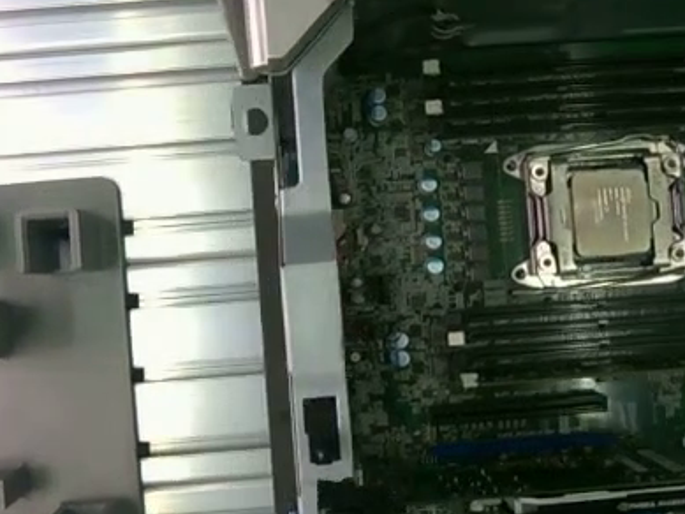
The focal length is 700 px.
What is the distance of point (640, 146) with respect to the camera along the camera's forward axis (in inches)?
14.40

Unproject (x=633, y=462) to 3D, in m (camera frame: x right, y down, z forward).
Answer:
(0.130, 0.092, 0.319)

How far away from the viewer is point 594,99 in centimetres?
36.5

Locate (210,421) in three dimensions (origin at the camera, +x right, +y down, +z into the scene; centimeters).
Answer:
(-7.1, 8.8, 37.0)

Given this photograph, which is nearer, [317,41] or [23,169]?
[317,41]

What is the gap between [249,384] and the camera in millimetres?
372

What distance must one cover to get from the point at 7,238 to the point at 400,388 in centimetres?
22.0

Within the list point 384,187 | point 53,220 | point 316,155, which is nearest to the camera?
point 316,155

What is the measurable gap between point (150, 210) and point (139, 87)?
0.221 ft

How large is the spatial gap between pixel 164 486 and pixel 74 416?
0.060 metres

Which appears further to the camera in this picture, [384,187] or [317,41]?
[384,187]

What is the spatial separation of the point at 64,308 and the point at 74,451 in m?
0.075

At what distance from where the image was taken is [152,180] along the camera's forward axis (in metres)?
0.372

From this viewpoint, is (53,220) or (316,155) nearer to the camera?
(316,155)

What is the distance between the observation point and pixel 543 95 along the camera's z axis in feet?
1.194

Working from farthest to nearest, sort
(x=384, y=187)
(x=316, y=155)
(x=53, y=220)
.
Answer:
(x=384, y=187)
(x=53, y=220)
(x=316, y=155)

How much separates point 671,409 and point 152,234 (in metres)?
0.287

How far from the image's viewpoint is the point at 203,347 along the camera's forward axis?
0.371 m

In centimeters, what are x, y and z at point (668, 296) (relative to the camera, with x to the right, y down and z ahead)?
(16.8, 2.0, 36.5)

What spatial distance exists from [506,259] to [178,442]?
197 millimetres

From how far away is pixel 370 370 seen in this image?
1.171 ft

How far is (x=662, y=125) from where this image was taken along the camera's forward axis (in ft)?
1.208

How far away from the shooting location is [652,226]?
14.20 inches
